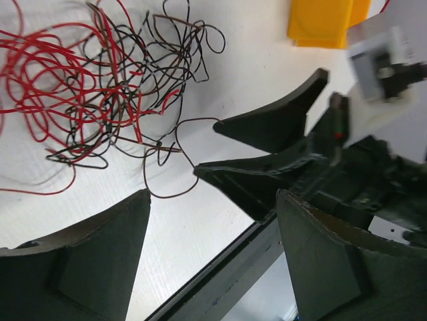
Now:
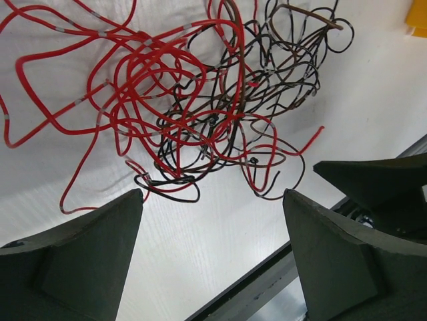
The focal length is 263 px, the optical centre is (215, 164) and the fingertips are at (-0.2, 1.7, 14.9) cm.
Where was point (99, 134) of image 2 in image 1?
[10, 119]
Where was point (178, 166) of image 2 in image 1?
[82, 142]
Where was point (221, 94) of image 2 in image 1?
[115, 85]
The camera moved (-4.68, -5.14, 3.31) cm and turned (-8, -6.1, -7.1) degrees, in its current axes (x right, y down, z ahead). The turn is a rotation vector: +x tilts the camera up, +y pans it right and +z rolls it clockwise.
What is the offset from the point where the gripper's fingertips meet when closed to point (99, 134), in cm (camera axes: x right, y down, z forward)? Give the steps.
Same point in image 1: (10, 119)
Lens distortion: small
Corrected for the turn = (10, 119) rotated by (8, 6.1, 7.1) degrees = (54, 62)
Shift in y = 62 - 134 = -72 px
Pixels from centre = 62 - 164 = -102 px
Depth = (focal length × move down - pixels from centre × move ahead) / shift = (263 × (-5.14) - (-102) × 3.31) / (-72) = (-1351.82 - (-337.62)) / (-72) = -1014.2 / (-72) = 14.1 cm
Right of the camera = (x - centre x) × depth / focal length = (99 - 215) × 14.1 / 263 = -6.2 cm
Down from the camera = (y - centre y) × depth / focal length = (134 - 164) × 14.1 / 263 = -1.6 cm
From the fingertips = (right, down, depth) - fingertips = (-6.2, -1.6, 14.1) - (-0.2, 1.7, 14.9) = (-6.0, -3.3, -0.8) cm
Between the fingers? no
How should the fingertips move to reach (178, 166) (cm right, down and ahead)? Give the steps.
Same point in image 1: (82, 142)
Lens distortion: small
Corrected for the turn = (82, 142) rotated by (8, 6.1, 7.1) degrees = (118, 92)
Shift in y = 92 - 166 = -74 px
Pixels from centre = 92 - 164 = -72 px
Depth = (focal length × move down - pixels from centre × move ahead) / shift = (263 × (-5.14) - (-72) × 3.31) / (-74) = (-1351.82 - (-238.32)) / (-74) = -1113.5 / (-74) = 15.0 cm
Right of the camera = (x - centre x) × depth / focal length = (178 - 215) × 15.0 / 263 = -2.1 cm
Down from the camera = (y - centre y) × depth / focal length = (166 - 164) × 15.0 / 263 = 0.1 cm
From the fingertips = (right, down, depth) - fingertips = (-2.1, 0.1, 15.0) - (-0.2, 1.7, 14.9) = (-1.9, -1.6, 0.1) cm
Between the fingers? maybe
